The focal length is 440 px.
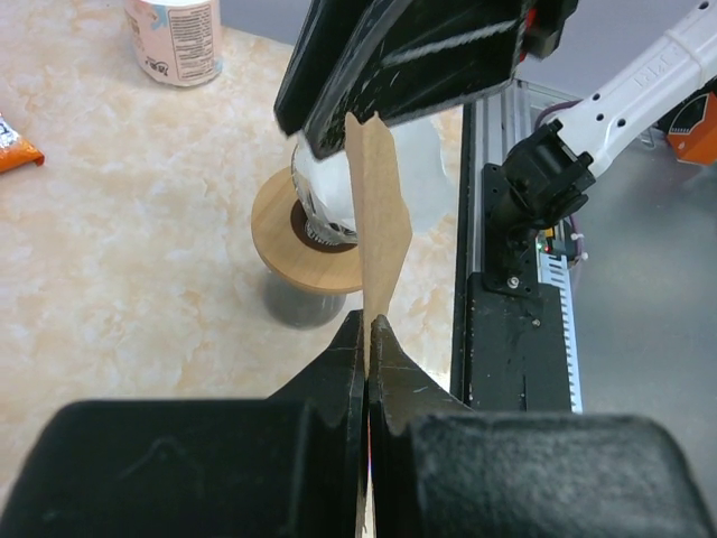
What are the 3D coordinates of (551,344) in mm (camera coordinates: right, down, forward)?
(212, 85, 494)

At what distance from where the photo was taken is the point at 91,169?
1.580 feet

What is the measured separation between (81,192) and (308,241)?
30.1cm

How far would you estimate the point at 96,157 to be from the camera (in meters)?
0.491

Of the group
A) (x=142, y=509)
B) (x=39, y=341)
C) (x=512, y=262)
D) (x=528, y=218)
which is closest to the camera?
(x=142, y=509)

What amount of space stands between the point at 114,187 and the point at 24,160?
0.292 feet

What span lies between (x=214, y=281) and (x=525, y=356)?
34.5 cm

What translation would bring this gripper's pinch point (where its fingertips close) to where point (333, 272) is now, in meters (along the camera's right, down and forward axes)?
(-0.024, -0.017, 0.176)

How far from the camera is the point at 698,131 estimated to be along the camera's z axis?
2.222 ft

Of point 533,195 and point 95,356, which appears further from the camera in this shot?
point 533,195

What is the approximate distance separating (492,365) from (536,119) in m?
0.429

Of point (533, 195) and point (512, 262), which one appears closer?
point (533, 195)

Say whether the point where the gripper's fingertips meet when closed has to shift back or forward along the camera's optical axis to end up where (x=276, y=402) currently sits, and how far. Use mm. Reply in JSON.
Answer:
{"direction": "back", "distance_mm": 114}

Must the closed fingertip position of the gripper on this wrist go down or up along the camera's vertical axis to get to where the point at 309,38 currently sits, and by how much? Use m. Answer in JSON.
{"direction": "up", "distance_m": 0.095}

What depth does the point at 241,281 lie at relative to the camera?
0.458m

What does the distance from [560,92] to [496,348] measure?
503mm

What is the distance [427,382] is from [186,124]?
1.792 feet

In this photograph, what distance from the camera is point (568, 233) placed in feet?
1.904

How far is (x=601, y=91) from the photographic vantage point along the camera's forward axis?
41.5cm

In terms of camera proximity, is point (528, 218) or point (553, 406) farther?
point (528, 218)

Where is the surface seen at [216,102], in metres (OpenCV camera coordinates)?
(-0.192, -0.218, 0.568)

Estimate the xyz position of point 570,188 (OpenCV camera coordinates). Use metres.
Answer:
(0.208, -0.081, 0.438)

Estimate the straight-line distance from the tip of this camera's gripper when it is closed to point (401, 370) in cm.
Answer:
5.5

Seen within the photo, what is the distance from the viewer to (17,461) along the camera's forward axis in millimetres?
345

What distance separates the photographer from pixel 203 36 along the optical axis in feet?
1.707

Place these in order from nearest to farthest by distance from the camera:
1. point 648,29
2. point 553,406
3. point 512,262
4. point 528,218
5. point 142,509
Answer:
point 142,509 → point 553,406 → point 528,218 → point 512,262 → point 648,29

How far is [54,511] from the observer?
0.097 feet
